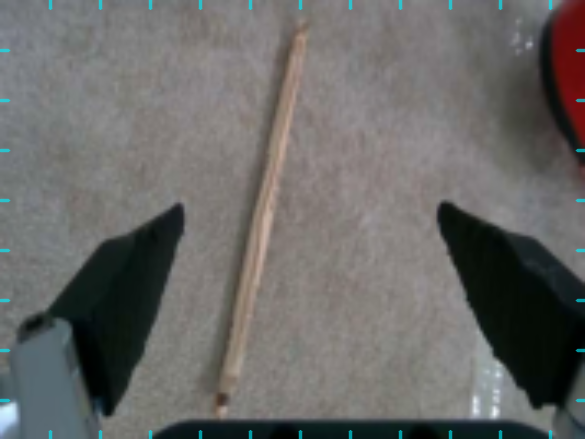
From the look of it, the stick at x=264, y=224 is 10 inches from the camera.
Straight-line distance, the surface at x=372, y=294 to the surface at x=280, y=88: 7 inches.
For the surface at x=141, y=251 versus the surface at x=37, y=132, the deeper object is the surface at x=37, y=132.
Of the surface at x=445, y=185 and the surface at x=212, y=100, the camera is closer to the surface at x=212, y=100.
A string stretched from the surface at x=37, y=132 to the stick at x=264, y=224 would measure 7 inches.
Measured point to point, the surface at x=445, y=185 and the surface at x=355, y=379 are 7 inches apart.
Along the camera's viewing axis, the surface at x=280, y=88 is 11 inches out.
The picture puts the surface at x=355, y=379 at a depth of 11 inches.
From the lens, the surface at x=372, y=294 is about 12 inches away.
